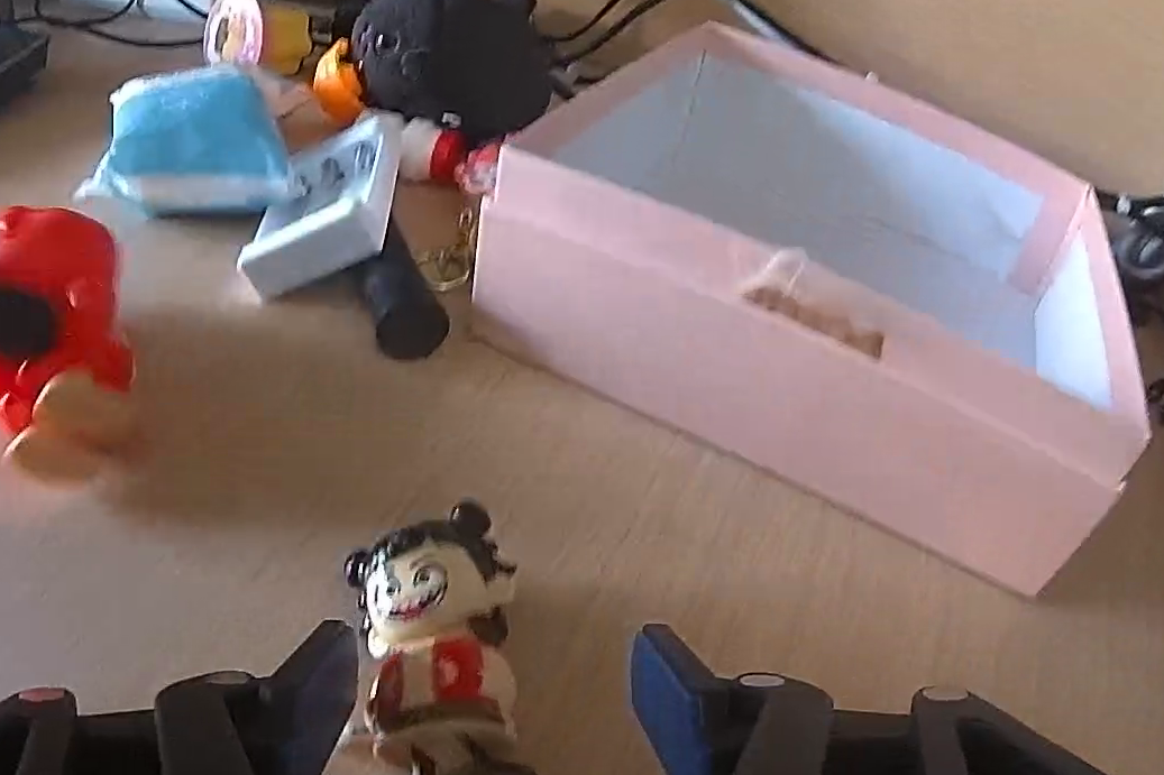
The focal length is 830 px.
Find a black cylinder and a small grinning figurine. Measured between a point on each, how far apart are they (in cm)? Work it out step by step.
Black cylinder: at (408, 308), depth ≈ 24.5 cm
Small grinning figurine: at (436, 662), depth ≈ 14.6 cm
Offset across the image ≈ 8.1 cm
Depth offset = 24.5 - 14.6 = 9.9 cm
Distance = √(offset across the image² + depth offset²) = √(8.1² + 9.9²) = 12.8 cm
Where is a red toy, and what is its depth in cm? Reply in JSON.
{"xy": [72, 254], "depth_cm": 19.6}
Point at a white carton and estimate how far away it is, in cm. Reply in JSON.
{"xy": [329, 213], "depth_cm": 25.3}
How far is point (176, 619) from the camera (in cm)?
17.7
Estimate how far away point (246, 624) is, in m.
0.179
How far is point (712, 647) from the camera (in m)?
0.185
